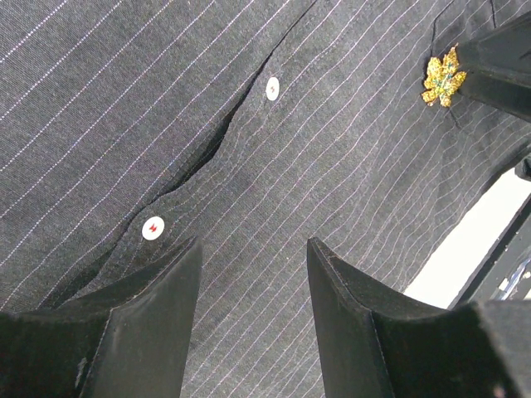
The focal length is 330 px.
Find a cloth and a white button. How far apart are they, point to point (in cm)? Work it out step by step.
Cloth: at (138, 116), depth ≈ 14.1 cm
White button: at (153, 227), depth ≈ 15.2 cm
Difference across the image ≈ 4.9 cm
Depth difference = 15.2 − 14.1 = 1.1 cm
Total distance = √(difference across the image² + depth difference²) = √(4.9² + 1.1²) = 5.0 cm
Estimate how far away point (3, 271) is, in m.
0.131
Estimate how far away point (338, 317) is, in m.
0.083
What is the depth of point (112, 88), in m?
0.134
